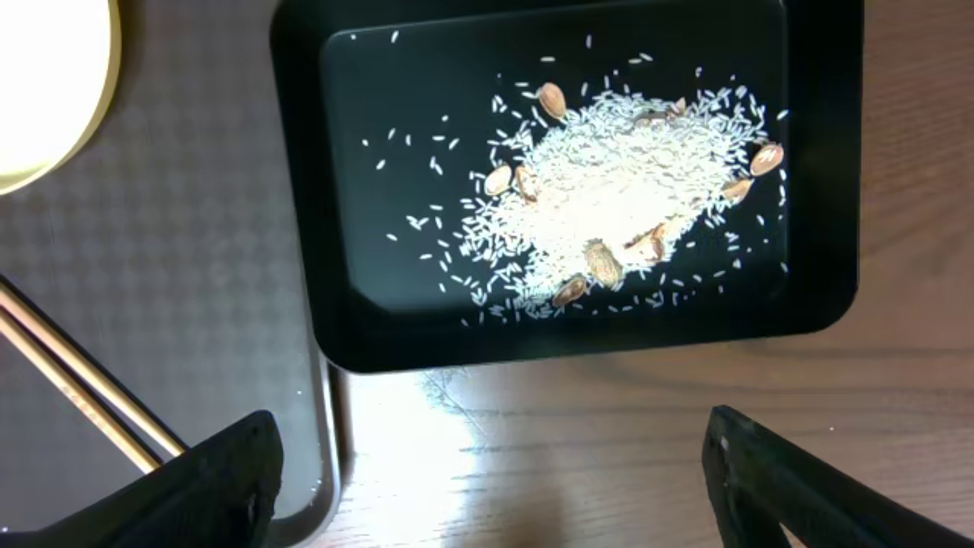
The end effector reaches the black tray at column 362, row 84 with its fingertips after moving 2.6 inches left, 2.1 inches up and 8.2 inches forward.
The gripper is lined up with the round yellow plate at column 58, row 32 once it moves 8.8 inches left and 3.1 inches up.
In the gripper's forward direction, the gap from the tips to the round yellow plate measures 8.3 inches.
